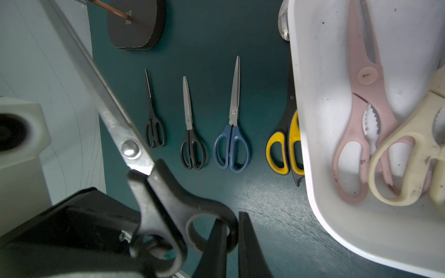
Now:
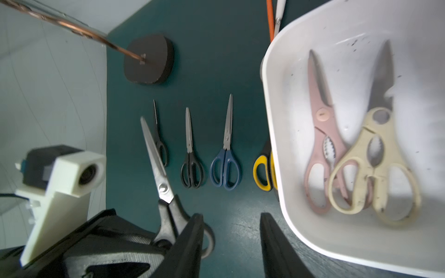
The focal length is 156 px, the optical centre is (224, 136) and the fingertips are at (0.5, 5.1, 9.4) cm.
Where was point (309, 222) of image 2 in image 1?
[339, 213]
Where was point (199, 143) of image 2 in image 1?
[200, 119]
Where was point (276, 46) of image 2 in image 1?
out of view
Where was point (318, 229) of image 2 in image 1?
[349, 221]
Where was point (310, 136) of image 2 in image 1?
[345, 106]
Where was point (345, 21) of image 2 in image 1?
out of view
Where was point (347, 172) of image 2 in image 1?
[393, 152]
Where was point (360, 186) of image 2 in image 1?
[416, 171]
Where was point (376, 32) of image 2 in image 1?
out of view
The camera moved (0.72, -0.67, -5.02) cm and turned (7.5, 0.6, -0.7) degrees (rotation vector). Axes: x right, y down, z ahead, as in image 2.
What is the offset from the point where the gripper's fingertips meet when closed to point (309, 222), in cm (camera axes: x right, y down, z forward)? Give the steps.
In image 1: (339, 213)
Lens distortion: small
Without the rotation = (339, 213) rotated by (-7.5, -0.6, 0.7) degrees = (344, 241)
Disparity in x = 344 - 309 = 35 px
Pixels from centre = 344 - 224 = 120 px
Depth = (focal length × move right - pixels from centre × move ahead) / disparity = (156 × 0.72 - 120 × (-5.02)) / 35 = (112.32 - (-602.4)) / 35 = 714.72 / 35 = 20.4 cm
Right of the camera ≈ 11.1 cm
Down from the camera ≈ 10.6 cm
From the fingertips = (right, down, depth) - fingertips = (11.1, 10.6, 20.4) - (0.5, 5.1, 9.4) = (10.6, 5.5, 11.0) cm
Would closing now pinch that exact spot? no
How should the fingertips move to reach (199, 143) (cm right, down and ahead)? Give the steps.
In image 1: (200, 119)
Lens distortion: small
Without the rotation = (200, 119) rotated by (-7.5, -0.6, 0.7) degrees = (199, 139)
Disparity in y = 139 - 143 = -4 px, too small to triangulate
Estimated depth ≈ 34.2 cm
Right of the camera ≈ -5.4 cm
Down from the camera ≈ 1.4 cm
From the fingertips = (right, down, depth) - fingertips = (-5.4, 1.4, 34.2) - (0.5, 5.1, 9.4) = (-5.9, -3.7, 24.8) cm
Would closing now pinch that exact spot? no
